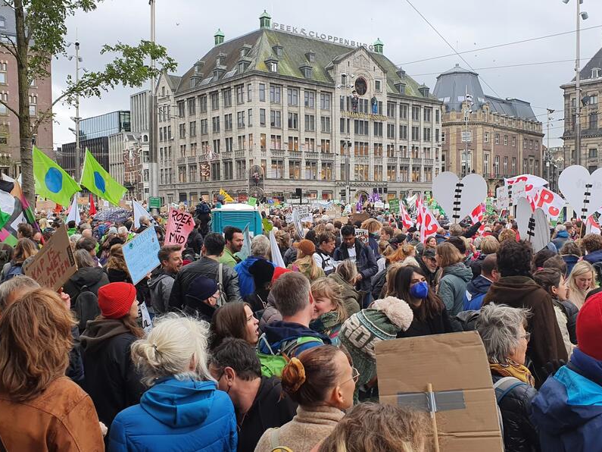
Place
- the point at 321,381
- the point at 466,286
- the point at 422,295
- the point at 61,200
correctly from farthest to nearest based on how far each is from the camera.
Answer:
the point at 61,200
the point at 466,286
the point at 422,295
the point at 321,381

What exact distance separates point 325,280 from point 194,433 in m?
2.20

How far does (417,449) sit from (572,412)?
3.24ft

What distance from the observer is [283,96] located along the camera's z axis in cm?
6664

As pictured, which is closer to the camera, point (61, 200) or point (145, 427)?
point (145, 427)

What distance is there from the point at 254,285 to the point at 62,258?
220cm

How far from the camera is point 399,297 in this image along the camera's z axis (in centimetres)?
463

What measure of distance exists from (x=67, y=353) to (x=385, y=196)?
74.8m

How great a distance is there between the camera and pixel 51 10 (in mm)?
14146

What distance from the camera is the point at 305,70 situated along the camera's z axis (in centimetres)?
6906

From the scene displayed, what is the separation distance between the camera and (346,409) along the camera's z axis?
2.71m

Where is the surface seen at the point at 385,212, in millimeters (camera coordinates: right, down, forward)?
(4677, -732, 31992)

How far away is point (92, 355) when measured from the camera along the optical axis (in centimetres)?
385

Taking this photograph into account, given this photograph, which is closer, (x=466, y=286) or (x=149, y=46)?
(x=466, y=286)

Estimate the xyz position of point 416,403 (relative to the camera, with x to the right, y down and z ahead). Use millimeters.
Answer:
(519, 800, 2615)

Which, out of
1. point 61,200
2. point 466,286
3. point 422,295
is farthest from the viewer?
point 61,200

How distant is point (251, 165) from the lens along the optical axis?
2561 inches

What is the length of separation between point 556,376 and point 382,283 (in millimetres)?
4906

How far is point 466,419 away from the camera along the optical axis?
8.37 feet

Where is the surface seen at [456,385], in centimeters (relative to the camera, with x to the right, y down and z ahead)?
(71, 72, 263)

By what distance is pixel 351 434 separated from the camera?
1760 mm

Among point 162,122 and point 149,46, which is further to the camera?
point 162,122

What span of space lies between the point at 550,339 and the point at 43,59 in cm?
1468
